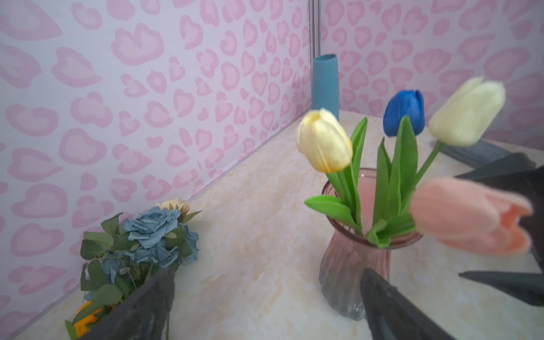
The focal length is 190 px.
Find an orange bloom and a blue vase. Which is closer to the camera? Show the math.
Orange bloom: at (85, 322), depth ≈ 33.3 cm
Blue vase: at (325, 87), depth ≈ 61.4 cm
Depths: 33.3 < 61.4
Answer: orange bloom
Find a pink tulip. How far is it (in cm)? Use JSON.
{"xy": [463, 213], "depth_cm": 8.9}
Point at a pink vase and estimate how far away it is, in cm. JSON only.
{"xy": [350, 255], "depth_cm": 22.9}
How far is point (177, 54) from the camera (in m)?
0.455
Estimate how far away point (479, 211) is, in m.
0.084
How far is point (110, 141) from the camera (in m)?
0.418
